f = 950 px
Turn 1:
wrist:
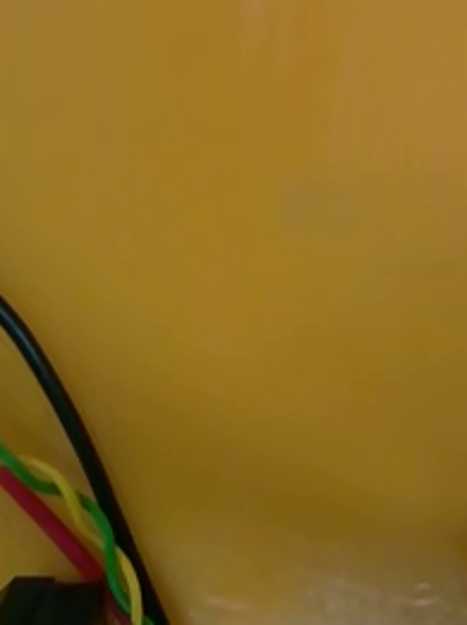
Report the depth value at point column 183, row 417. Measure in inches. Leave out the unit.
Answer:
4.1
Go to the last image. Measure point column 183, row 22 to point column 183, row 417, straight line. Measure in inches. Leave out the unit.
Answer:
1.6
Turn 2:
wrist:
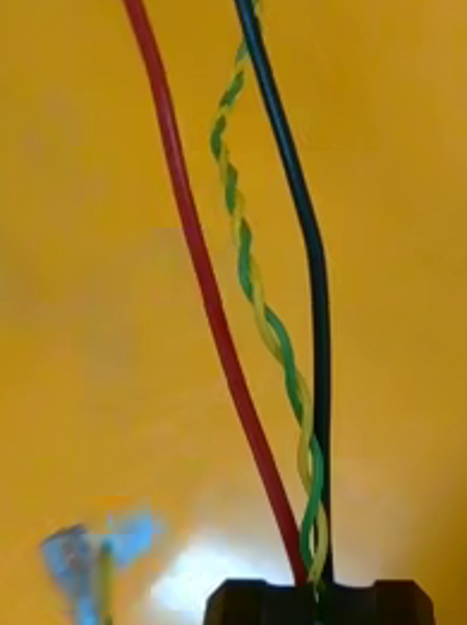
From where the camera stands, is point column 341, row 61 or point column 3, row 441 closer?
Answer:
point column 341, row 61
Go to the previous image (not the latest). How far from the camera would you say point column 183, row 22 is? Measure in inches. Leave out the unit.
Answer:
3.6
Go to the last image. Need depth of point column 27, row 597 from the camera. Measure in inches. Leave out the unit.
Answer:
9.9
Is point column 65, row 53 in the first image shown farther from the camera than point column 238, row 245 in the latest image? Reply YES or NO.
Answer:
NO
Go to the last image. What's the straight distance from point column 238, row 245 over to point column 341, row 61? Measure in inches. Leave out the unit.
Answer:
1.8
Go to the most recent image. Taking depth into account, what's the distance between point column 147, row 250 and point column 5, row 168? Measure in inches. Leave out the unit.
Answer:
1.4
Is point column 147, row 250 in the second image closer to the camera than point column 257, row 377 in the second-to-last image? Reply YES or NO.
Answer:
NO
